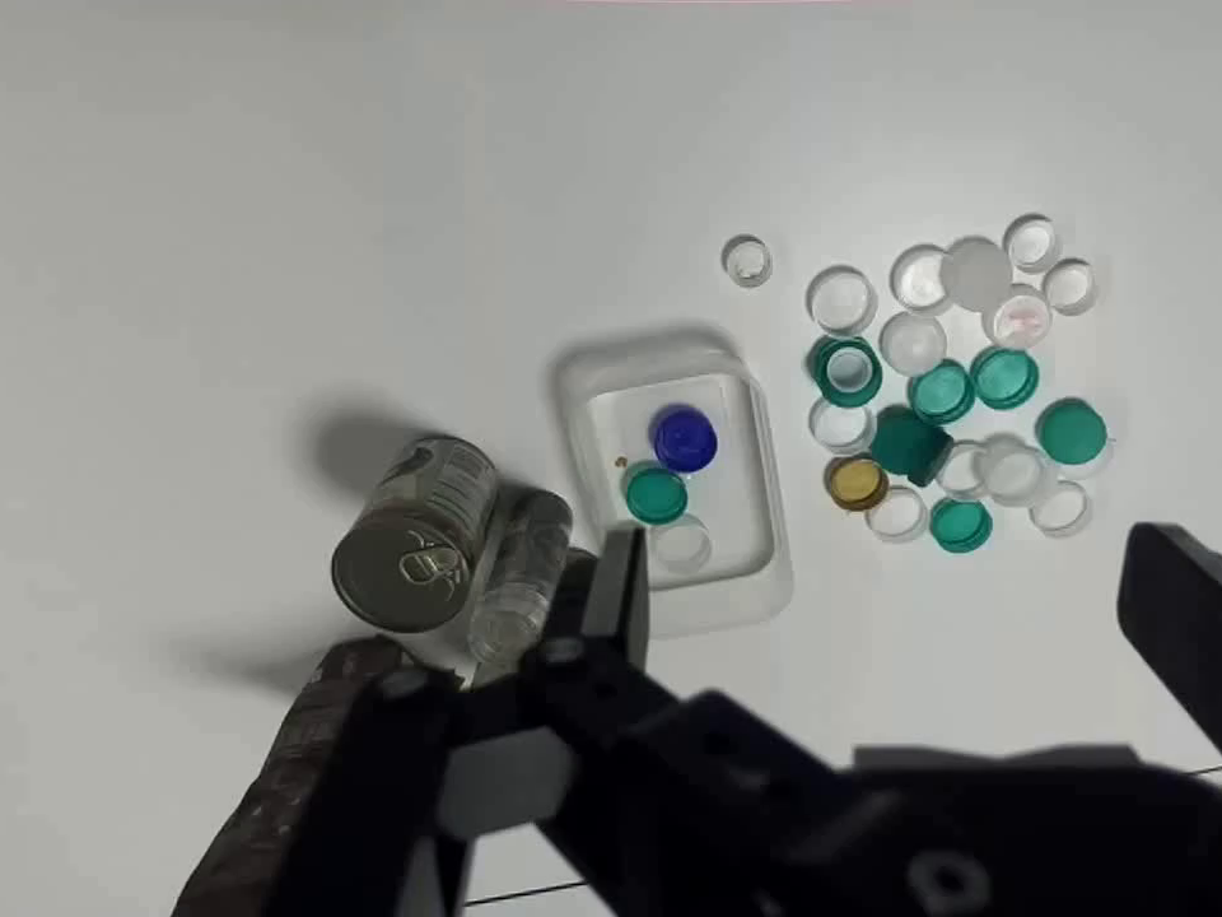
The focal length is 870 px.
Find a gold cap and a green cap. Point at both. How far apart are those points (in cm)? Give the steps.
Gold cap: at (857, 482), depth ≈ 58.3 cm
Green cap: at (656, 496), depth ≈ 57.3 cm
Offset in the image plane ≈ 13.4 cm
Depth offset = 58.3 - 57.3 = 1.0 cm
Total distance = sqrt(offset in the image plane^2 + depth offset^2) = sqrt(13.4^2 + 1.0^2) = 13.4 cm
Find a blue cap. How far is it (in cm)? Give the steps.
Pixel: (685, 438)
Opposite edges: (667, 407), (699, 470)
Size in the image = sqrt((699 - 667)^2 + (470 - 407)^2) = 71 px
True size ≈ 4.6 cm
Depth = focal length * true size / size in the image = 870 * 4.6 / 71 = 56.4 cm
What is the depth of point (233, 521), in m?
0.576
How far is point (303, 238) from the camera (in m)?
0.499
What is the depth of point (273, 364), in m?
0.530
